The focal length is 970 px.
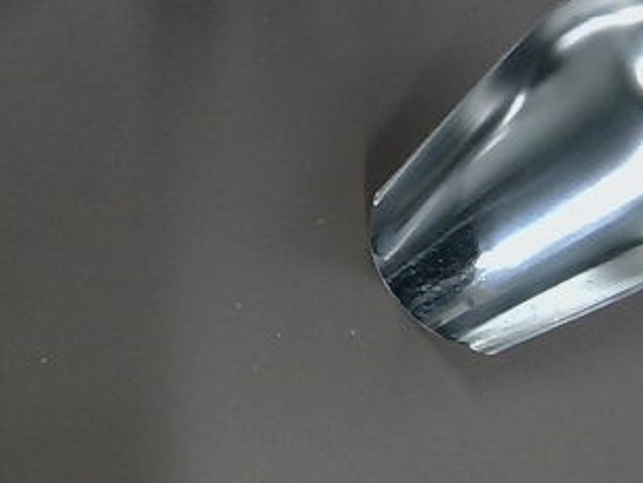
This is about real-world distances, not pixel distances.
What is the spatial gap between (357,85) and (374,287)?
0.246 feet

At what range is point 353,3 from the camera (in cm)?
36.4

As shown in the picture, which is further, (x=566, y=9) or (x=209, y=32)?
(x=209, y=32)

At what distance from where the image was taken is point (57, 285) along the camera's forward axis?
0.355 metres

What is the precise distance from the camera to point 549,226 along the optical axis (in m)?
0.345

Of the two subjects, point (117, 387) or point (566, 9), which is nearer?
point (566, 9)

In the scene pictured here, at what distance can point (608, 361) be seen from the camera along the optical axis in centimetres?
36.6

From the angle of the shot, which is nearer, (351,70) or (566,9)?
(566,9)

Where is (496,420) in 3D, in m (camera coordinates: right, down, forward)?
(0.064, 0.066, 0.363)

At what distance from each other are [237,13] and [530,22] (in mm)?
108

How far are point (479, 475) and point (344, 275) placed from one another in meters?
0.089

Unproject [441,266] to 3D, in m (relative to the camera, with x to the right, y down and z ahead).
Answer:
(0.042, 0.009, 0.350)

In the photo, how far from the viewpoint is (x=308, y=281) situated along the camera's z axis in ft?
1.181

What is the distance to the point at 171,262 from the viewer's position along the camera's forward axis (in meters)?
0.357

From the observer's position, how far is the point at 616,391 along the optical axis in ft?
1.201

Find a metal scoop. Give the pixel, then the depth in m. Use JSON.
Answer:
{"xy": [585, 161], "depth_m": 0.342}

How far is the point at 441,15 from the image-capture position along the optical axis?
1.200 ft

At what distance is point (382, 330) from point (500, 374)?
0.152ft
